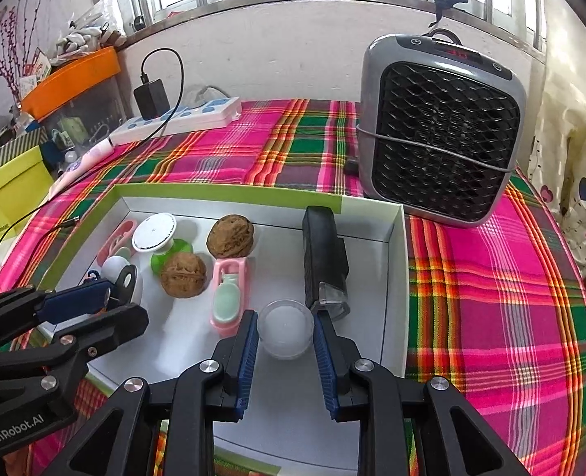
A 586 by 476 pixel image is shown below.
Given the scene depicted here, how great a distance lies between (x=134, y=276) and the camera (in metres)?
0.119

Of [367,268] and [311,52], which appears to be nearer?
[367,268]

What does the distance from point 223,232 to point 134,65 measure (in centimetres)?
58.8

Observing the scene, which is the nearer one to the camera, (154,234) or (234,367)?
(234,367)

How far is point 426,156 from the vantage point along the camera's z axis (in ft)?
0.460

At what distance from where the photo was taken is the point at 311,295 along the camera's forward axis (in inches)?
4.70

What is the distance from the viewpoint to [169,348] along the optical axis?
125 millimetres

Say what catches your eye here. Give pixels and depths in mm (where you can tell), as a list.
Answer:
- small clear round container [286,328]
- black rectangular case [324,258]: 129 mm

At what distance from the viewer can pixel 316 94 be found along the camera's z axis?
0.436 meters

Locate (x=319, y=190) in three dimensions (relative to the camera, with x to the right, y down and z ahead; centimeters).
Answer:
(2.2, -4.0, 20.6)

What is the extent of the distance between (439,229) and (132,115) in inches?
27.78

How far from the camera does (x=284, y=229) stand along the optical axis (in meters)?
0.180

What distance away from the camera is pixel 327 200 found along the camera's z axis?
0.506 ft

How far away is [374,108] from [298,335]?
0.453ft

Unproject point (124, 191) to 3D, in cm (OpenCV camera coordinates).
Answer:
(-15.4, -4.6, 19.3)

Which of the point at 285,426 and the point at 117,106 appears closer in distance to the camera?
the point at 285,426

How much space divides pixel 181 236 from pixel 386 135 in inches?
6.45

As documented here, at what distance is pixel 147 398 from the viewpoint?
0.188 ft
